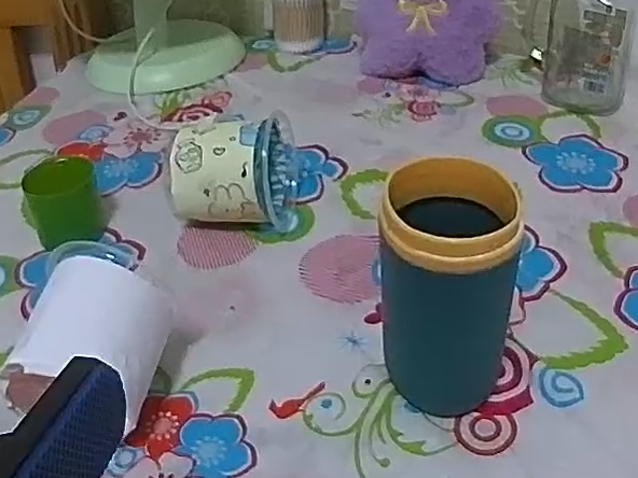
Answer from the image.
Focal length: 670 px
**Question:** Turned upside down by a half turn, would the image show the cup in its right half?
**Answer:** no

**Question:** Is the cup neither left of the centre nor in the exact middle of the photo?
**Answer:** yes

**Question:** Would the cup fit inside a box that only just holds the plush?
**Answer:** yes

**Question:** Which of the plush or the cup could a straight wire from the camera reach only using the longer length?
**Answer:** the plush

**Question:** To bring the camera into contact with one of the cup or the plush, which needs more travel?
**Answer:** the plush

